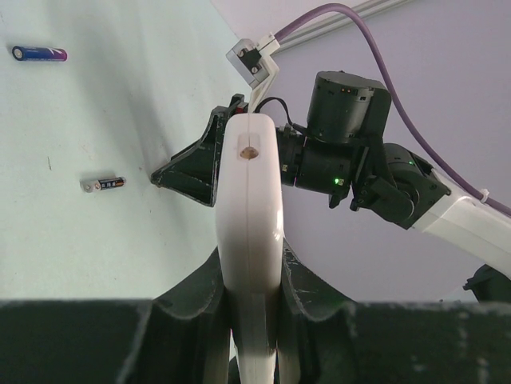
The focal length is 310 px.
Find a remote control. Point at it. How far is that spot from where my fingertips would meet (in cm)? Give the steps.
Where the fingertips would meet: at (254, 231), depth ≈ 14.9 cm
Remote control: at (251, 208), depth ≈ 7.9 cm
Forward = object depth − fingertip depth = 7.9 − 14.9 = -7.0 cm
Right of the fingertips ≈ 0.0 cm
Down from the fingertips ≈ -1.4 cm
Straight-line distance = √(forward² + right² + down²) = √((-7.0)² + 0.0² + (-1.4)²) = 7.1 cm
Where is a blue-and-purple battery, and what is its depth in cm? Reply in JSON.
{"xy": [39, 54], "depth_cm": 24.7}
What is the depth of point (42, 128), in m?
0.242
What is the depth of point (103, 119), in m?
0.305
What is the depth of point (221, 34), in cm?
71.6
